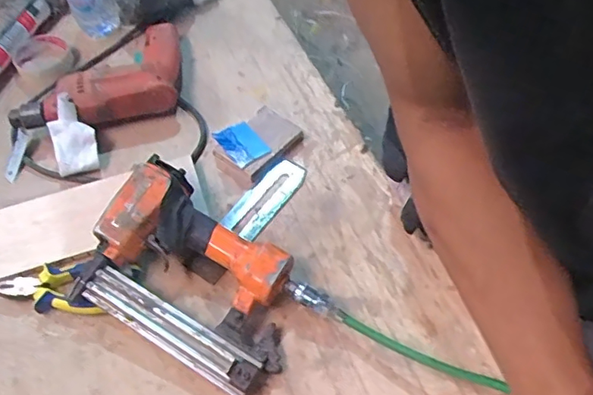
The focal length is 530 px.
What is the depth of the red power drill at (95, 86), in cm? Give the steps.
Endpoints: (14, 127), (178, 30)
Real size ≈ 26.2 cm
Size in pixels = √((178 - 14)² + (127 - 30)²) = 191 px
Depth = focal length · real size / size in pixels = 530 · 26.2 / 191 = 72.7 cm
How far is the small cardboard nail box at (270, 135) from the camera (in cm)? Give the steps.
Endpoints: (235, 163), (289, 120)
Real size ≈ 8.6 cm
Size in pixels = √((289 - 235)² + (163 - 120)²) = 69 px
Depth = focal length · real size / size in pixels = 530 · 8.6 / 69 = 66.1 cm
